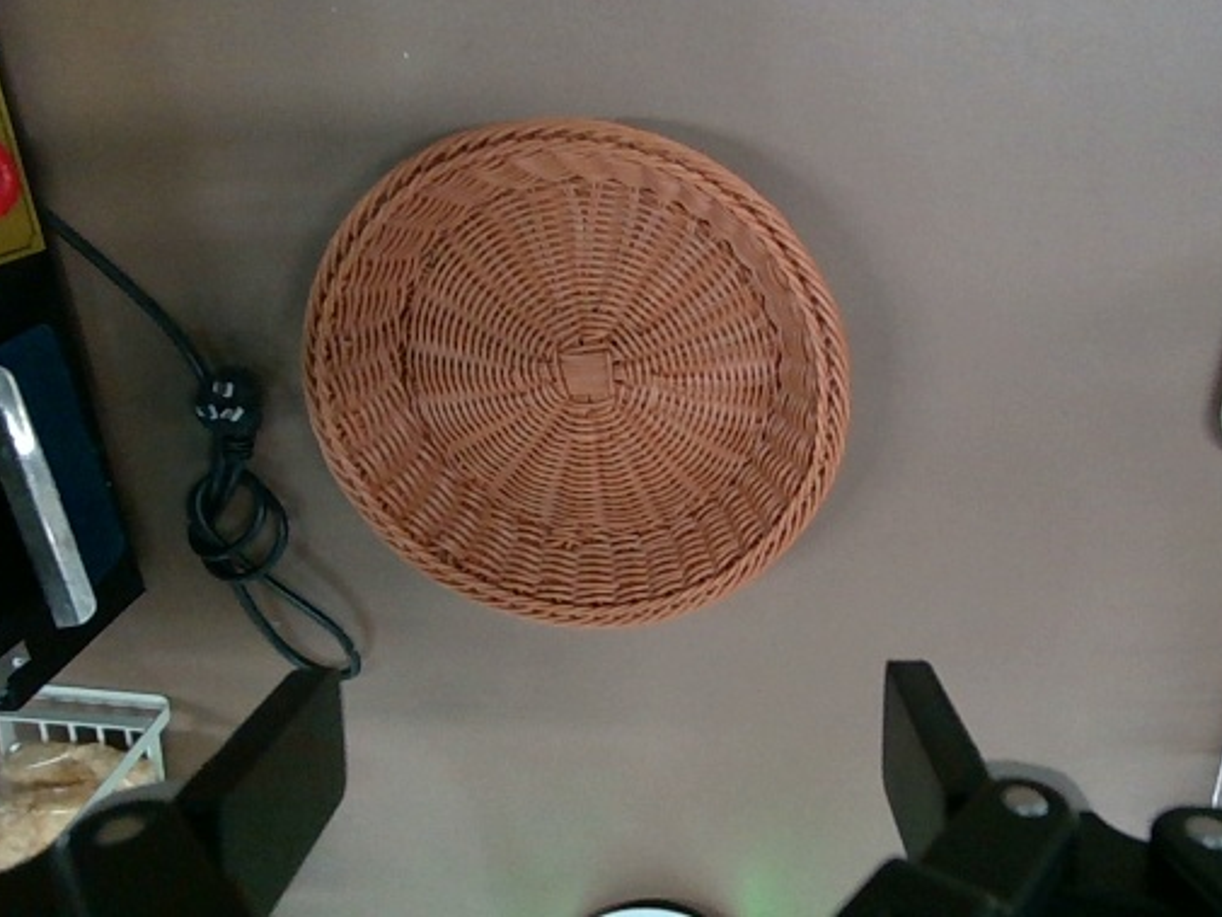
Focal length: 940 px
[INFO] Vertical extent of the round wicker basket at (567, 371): 60 mm
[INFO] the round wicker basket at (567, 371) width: 288 mm
